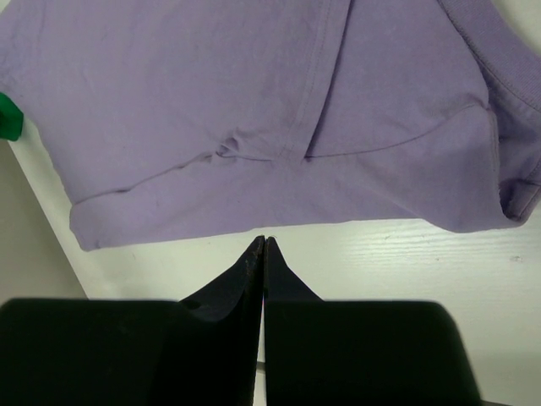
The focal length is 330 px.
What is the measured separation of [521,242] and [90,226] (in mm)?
606

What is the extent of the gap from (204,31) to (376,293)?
26.7 cm

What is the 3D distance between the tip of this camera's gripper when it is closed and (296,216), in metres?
0.148

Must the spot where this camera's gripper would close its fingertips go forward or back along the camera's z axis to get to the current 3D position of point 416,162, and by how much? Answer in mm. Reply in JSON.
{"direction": "forward", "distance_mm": 70}

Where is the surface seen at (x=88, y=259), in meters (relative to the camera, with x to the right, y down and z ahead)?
(-0.371, 0.115, 0.644)

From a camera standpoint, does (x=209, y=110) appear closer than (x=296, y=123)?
No

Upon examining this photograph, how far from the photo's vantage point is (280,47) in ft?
0.813

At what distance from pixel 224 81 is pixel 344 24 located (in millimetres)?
119

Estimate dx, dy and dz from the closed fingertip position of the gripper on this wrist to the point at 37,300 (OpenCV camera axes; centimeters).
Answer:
(-2.0, -0.8, -11.4)

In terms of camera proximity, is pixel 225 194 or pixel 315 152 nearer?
pixel 315 152

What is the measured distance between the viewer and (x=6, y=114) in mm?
568

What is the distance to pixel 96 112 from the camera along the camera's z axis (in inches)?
17.08

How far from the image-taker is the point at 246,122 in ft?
0.936

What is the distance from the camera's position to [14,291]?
68.8cm

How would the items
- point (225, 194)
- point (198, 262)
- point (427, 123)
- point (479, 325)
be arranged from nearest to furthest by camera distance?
1. point (427, 123)
2. point (479, 325)
3. point (225, 194)
4. point (198, 262)

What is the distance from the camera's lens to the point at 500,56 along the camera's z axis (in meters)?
0.176

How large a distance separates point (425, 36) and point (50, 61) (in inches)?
19.40

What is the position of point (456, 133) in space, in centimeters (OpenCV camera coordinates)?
(10.5, -4.0, 19.5)

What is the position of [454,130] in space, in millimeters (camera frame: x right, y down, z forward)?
(105, -42, 196)

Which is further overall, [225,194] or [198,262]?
[198,262]

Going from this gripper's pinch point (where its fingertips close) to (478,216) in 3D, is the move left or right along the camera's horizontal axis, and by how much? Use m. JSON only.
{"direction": "right", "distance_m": 0.119}

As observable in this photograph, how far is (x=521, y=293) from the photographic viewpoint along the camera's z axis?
0.211 meters

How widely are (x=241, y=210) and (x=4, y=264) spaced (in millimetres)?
650

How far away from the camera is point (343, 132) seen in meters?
0.241

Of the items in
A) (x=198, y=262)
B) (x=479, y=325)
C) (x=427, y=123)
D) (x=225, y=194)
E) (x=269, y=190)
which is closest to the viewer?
(x=427, y=123)

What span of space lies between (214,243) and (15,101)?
0.466 m

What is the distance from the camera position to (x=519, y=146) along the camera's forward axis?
0.183m
